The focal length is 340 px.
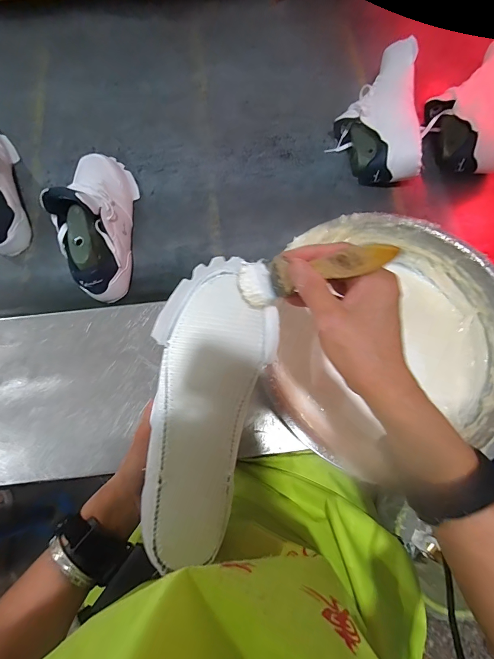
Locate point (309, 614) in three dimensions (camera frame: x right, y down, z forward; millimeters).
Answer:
(37, 168, 201)

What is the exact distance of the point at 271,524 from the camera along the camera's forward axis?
41.0cm

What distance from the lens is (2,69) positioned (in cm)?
71.9

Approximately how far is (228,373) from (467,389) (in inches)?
13.17

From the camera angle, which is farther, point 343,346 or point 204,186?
point 204,186

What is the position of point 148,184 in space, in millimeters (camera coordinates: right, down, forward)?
(-182, -268, 629)

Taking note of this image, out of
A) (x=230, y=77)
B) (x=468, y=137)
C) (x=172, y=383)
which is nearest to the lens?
(x=172, y=383)

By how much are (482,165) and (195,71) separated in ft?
1.901

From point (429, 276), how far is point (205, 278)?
0.351 m

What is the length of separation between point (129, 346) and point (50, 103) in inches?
22.14

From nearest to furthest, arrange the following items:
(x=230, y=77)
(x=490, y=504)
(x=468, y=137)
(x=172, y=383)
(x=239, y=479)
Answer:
(x=490, y=504)
(x=172, y=383)
(x=239, y=479)
(x=468, y=137)
(x=230, y=77)

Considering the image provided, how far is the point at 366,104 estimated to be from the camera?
1.927 ft

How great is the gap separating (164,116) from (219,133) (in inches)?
4.45

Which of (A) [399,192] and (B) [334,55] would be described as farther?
(B) [334,55]

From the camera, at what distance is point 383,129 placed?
1.860ft

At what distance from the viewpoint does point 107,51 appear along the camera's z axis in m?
0.713

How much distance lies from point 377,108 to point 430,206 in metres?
0.195

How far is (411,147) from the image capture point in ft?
1.832

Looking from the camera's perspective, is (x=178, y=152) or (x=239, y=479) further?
(x=178, y=152)

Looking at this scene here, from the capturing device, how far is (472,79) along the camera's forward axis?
615mm

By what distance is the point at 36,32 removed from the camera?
0.734 meters

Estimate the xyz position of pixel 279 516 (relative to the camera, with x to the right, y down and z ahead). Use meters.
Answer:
(0.040, 0.230, 0.419)

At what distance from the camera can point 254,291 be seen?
0.311 m
